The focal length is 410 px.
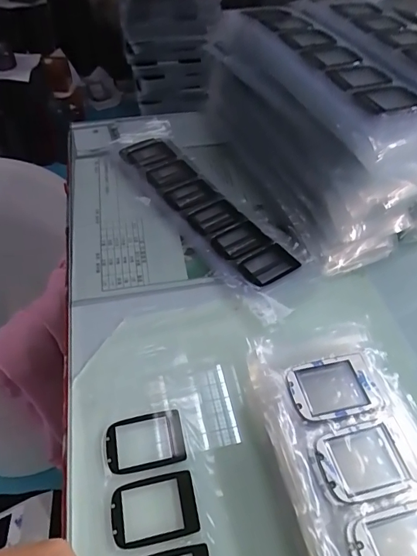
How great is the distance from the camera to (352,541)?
0.20 meters

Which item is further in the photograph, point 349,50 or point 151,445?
point 349,50

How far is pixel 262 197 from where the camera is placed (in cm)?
45.4

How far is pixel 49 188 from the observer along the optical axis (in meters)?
0.85

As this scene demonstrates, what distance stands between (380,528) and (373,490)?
1.7cm

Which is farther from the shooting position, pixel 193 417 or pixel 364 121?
pixel 364 121

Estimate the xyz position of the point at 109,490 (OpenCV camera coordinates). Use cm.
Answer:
(-6.2, 13.3, 25.7)

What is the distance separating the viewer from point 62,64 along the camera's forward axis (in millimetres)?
2033

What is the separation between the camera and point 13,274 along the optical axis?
3.243ft

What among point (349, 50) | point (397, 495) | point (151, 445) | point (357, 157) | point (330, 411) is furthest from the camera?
point (349, 50)

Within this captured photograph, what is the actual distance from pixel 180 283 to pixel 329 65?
24.4cm

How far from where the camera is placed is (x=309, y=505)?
8.20 inches

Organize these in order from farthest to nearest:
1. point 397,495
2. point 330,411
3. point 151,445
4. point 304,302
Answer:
point 304,302 > point 151,445 > point 330,411 > point 397,495

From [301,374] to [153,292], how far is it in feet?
0.54

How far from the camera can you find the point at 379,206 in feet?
1.10

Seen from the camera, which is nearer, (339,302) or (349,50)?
(339,302)

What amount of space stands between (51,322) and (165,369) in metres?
0.30

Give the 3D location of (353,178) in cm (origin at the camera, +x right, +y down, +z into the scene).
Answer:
(11.5, -7.9, 32.5)

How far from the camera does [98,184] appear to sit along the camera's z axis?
0.46 m

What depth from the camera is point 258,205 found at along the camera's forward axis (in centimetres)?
45.4

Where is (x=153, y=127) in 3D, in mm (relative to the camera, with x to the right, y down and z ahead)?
(-68, -188, 510)

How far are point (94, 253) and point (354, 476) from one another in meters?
0.28

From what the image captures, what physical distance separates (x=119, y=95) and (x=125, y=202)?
7.285 feet
